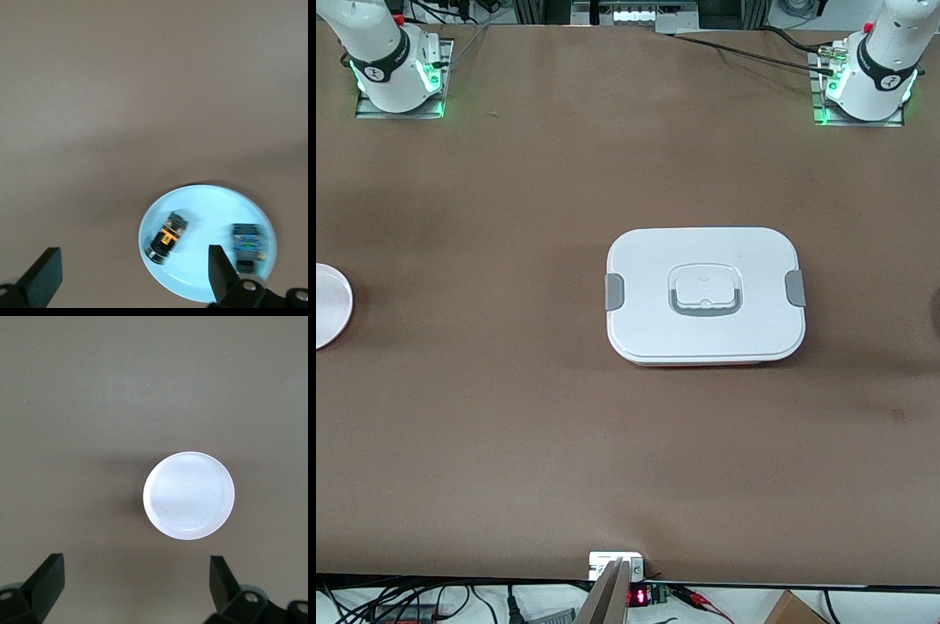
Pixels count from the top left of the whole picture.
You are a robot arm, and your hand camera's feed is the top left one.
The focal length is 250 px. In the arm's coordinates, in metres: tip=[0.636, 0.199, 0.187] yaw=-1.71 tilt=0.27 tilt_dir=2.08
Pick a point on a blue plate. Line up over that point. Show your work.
Blue plate: pixel (208, 212)
Spot straight below the gripper: (174, 167)
Gap right in the picture ~ 0.048 m
Gap up in the picture ~ -0.061 m
Picture right, in the arm's axes = (cos(yaw), sin(yaw)) = (cos(-1.71), sin(-1.71)) = (-0.139, -0.990)
Picture up, in the arm's axes = (-sin(yaw), cos(yaw)) = (0.990, -0.139)
Move = gap right * picture right + gap up * picture up = 0.048 * (-0.139, -0.990) + (-0.061) * (0.990, -0.139) = (-0.067, -0.039) m
New position = tip + move = (0.636, 0.199) + (-0.067, -0.039) = (0.569, 0.160) m
Length of the move = sqrt((-0.067)**2 + (-0.039)**2) = 0.078 m
Lined up already (within 0.02 m)? 0.078 >= 0.02, so no
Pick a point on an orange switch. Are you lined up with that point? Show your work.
Orange switch: pixel (166, 238)
Spot straight below the gripper: (174, 167)
Gap right in the picture ~ -0.005 m
Gap up in the picture ~ -0.085 m
Picture right, in the arm's axes = (cos(yaw), sin(yaw)) = (cos(-1.71), sin(-1.71)) = (-0.139, -0.990)
Picture up, in the arm's axes = (-sin(yaw), cos(yaw)) = (0.990, -0.139)
Move = gap right * picture right + gap up * picture up = -0.005 * (-0.139, -0.990) + (-0.085) * (0.990, -0.139) = (-0.083, 0.017) m
New position = tip + move = (0.636, 0.199) + (-0.083, 0.017) = (0.553, 0.216) m
Length of the move = sqrt((-0.083)**2 + 0.017**2) = 0.085 m
Lined up (within 0.02 m)? 0.085 >= 0.02, so no
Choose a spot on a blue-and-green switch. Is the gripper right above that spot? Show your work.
Blue-and-green switch: pixel (248, 242)
Spot straight below the gripper: (174, 167)
Gap right in the picture ~ 0.099 m
Gap up in the picture ~ -0.087 m
Picture right, in the arm's axes = (cos(yaw), sin(yaw)) = (cos(-1.71), sin(-1.71)) = (-0.139, -0.990)
Picture up, in the arm's axes = (-sin(yaw), cos(yaw)) = (0.990, -0.139)
Move = gap right * picture right + gap up * picture up = 0.099 * (-0.139, -0.990) + (-0.087) * (0.990, -0.139) = (-0.100, -0.086) m
New position = tip + move = (0.636, 0.199) + (-0.100, -0.086) = (0.536, 0.113) m
Length of the move = sqrt((-0.100)**2 + (-0.086)**2) = 0.132 m
Lined up (within 0.02 m)? 0.132 >= 0.02, so no
